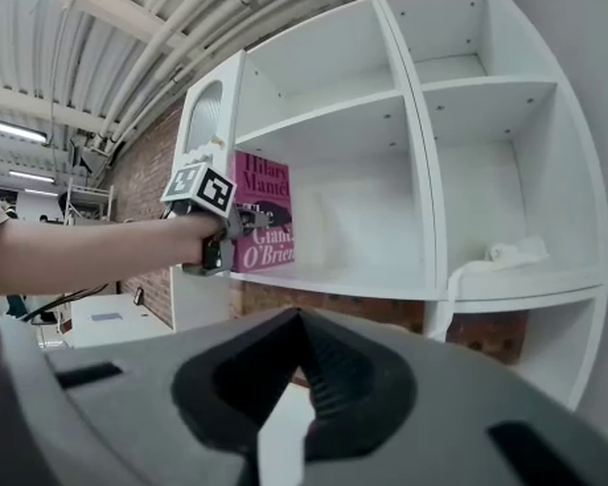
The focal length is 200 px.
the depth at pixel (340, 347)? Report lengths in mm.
80mm
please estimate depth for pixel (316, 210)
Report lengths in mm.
590mm
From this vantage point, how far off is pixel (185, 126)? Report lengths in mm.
539mm
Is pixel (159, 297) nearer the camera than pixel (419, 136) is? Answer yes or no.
no
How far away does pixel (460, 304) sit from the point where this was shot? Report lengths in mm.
228mm
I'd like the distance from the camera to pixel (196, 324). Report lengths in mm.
654mm
